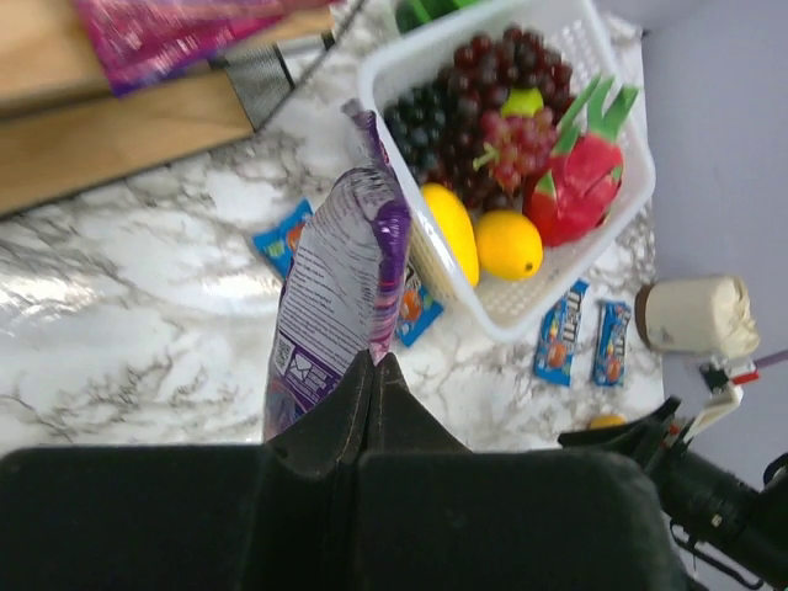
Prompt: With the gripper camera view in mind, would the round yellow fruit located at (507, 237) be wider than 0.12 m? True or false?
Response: False

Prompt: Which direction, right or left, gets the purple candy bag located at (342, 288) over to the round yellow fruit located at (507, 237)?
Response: Right

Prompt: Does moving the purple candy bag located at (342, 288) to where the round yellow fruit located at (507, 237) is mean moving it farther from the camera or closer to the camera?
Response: Farther

